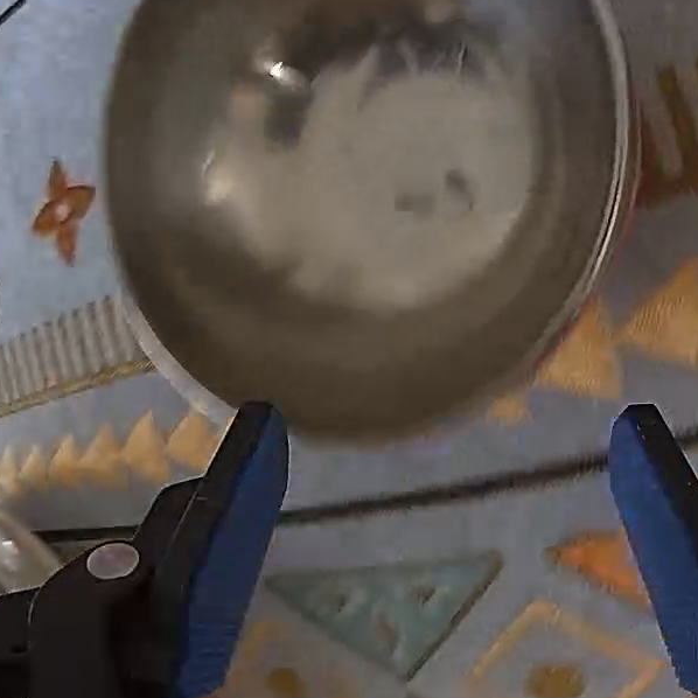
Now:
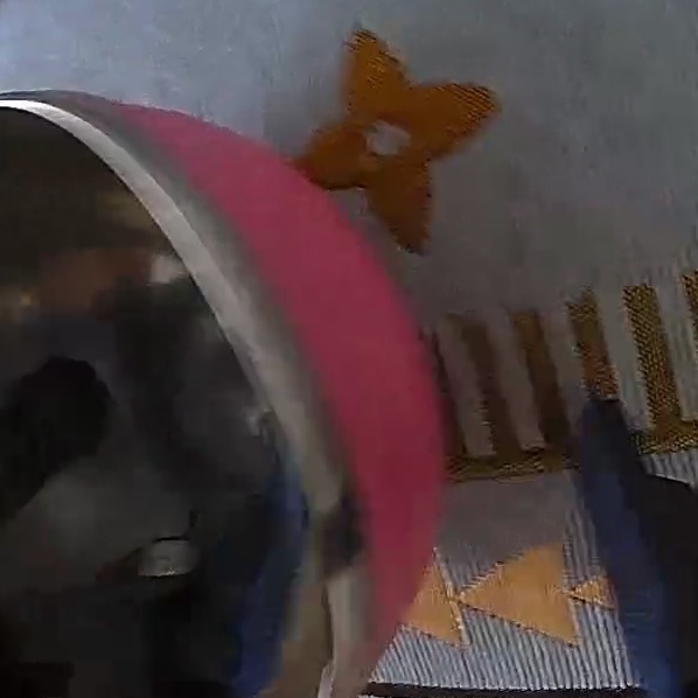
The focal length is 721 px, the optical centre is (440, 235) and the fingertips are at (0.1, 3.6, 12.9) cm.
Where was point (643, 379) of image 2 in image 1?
out of view
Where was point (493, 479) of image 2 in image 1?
[659, 201]
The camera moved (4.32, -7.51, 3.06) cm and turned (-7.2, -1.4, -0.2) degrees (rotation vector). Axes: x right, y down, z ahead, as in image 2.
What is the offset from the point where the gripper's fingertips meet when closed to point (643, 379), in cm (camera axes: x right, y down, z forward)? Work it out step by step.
Match in image 1: out of view, so can't triangulate
Estimated depth ≈ 12.0 cm
Right of the camera ≈ 3.5 cm
Down from the camera ≈ 2.5 cm
Offset = (right, down, depth) - fingertips = (3.5, 2.5, 12.0) - (0.1, 3.6, 12.9) = (3.4, -1.1, -0.9) cm
Is that point where the fingertips would close? maybe
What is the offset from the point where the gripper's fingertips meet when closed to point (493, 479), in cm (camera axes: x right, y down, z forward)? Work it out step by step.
Match in image 1: (659, 201)
Lens distortion: small
Corrected for the turn = (659, 201) rotated by (7.2, 1.4, 0.2) degrees = (682, 109)
Shift in y = 109 - 479 = -370 px
Pixels from centre = 109 - 235 = -126 px
Depth = (focal length · move down - pixels from centre · move ahead) / shift = (721 · (-7.51) - (-126) · 3.06) / (-370) = (-5414.71 - (-385.56)) / (-370) = -5029.15 / (-370) = 13.6 cm
Right of the camera ≈ 1.0 cm
Down from the camera ≈ 4.8 cm
Offset = (right, down, depth) - fingertips = (1.0, 4.8, 13.6) - (0.1, 3.6, 12.9) = (0.9, 1.2, 0.7) cm
Is that point where the fingertips would close? maybe
